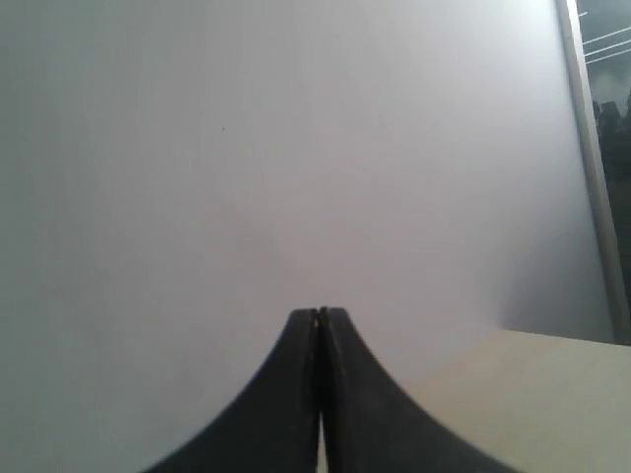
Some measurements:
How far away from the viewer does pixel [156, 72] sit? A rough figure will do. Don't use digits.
sixty-three centimetres
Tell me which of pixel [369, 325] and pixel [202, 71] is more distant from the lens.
pixel [369, 325]
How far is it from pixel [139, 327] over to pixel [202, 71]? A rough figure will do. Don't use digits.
thirty-five centimetres
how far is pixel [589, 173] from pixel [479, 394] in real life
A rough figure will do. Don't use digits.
eighty-one centimetres
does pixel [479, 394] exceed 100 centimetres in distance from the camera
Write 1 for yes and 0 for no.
0
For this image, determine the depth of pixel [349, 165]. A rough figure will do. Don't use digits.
eighty-three centimetres
